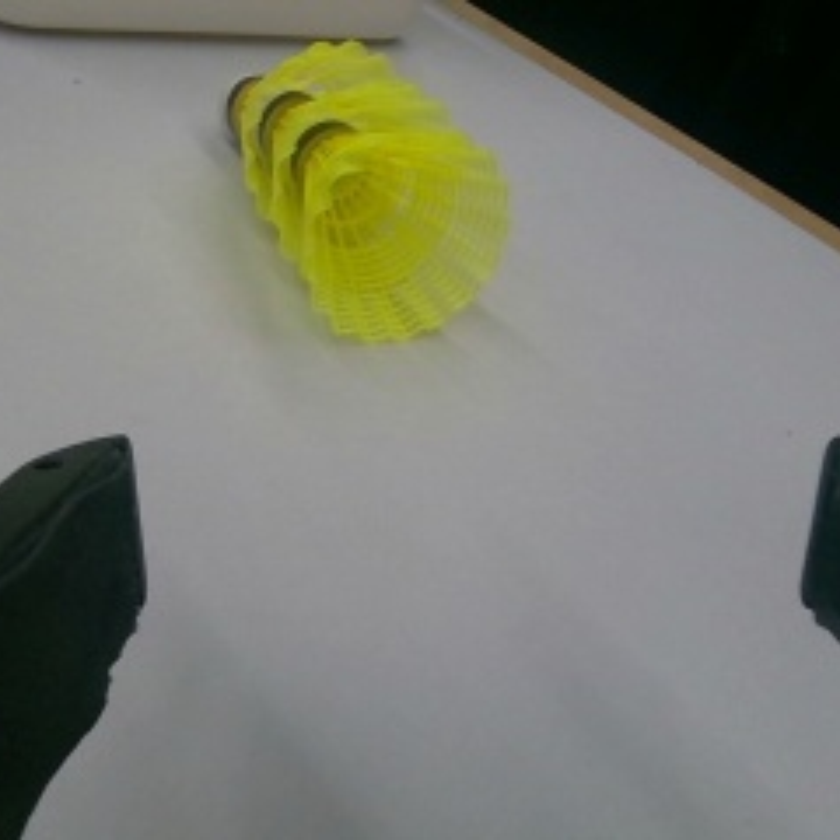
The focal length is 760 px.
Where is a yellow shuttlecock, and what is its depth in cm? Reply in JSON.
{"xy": [376, 183], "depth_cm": 24.1}
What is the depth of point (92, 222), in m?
0.24
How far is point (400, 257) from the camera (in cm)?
23.8
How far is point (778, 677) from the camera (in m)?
0.18
